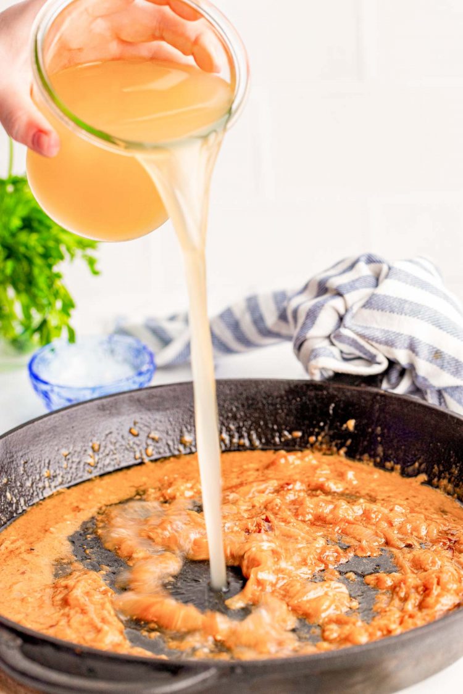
Between point [279, 226] and the blue glass bowl at [89, 368], the one that comes first in depth is the blue glass bowl at [89, 368].
Point [166, 335] sits 0.940m from the camera.
In this photo, of point [270, 147] and point [128, 145], the more distant one is point [270, 147].
